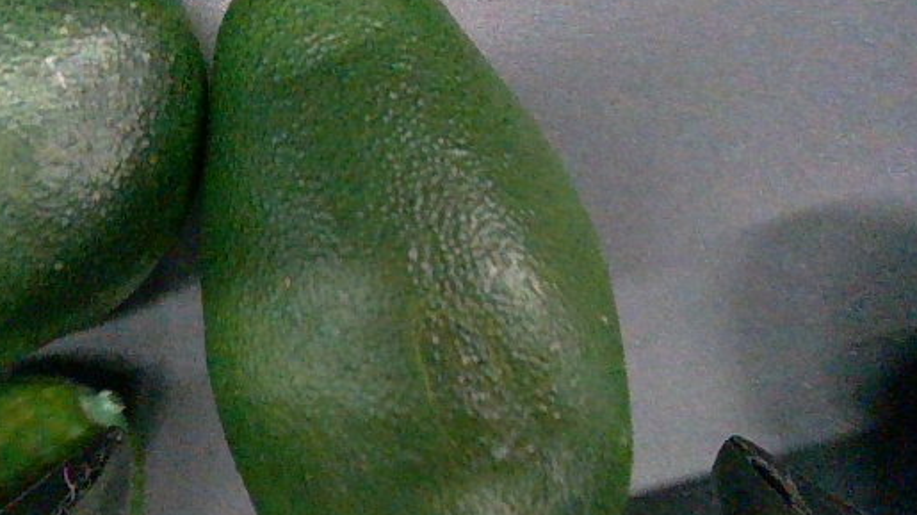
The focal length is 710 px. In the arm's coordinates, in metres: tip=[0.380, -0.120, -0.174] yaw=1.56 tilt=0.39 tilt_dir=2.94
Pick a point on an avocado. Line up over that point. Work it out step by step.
Avocado: at (417, 310)
Spot straight below the gripper: (419, 458)
Offset right in the picture ~ -0.004 m
Offset up in the picture ~ 0.025 m
Picture right, in the arm's axes = (cos(yaw), sin(yaw)) = (cos(1.56), sin(1.56)) = (0.011, 1.000)
Picture up, in the arm's axes = (-sin(yaw), cos(yaw)) = (-1.000, 0.011)
Move = offset right * picture right + offset up * picture up = -0.004 * (0.011, 1.000) + 0.025 * (-1.000, 0.011) = (-0.025, -0.004) m
New position = tip + move = (0.380, -0.120) + (-0.025, -0.004) = (0.355, -0.124) m
Length of the move = sqrt((-0.025)**2 + (-0.004)**2) = 0.025 m
Already lined up (within 0.02 m)? 0.025 >= 0.02, so no
